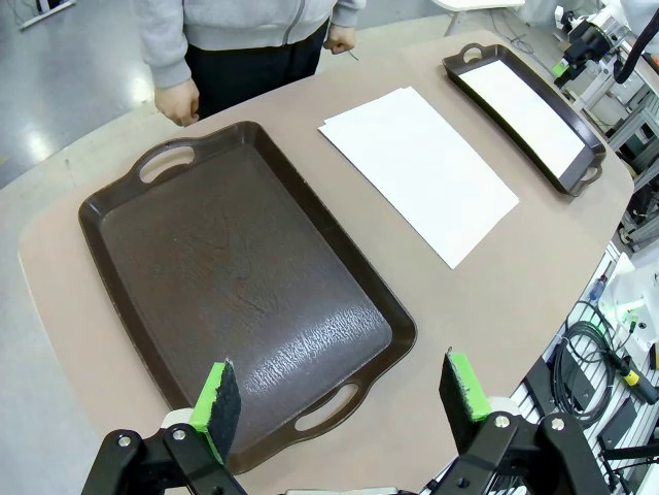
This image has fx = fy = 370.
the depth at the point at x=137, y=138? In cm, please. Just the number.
153
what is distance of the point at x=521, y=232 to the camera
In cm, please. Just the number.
57
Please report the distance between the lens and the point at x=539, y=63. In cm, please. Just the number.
258
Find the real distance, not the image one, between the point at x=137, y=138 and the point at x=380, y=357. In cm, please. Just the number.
160
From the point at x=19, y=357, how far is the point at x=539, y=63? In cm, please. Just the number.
398
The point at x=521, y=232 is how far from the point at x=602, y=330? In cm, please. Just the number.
42
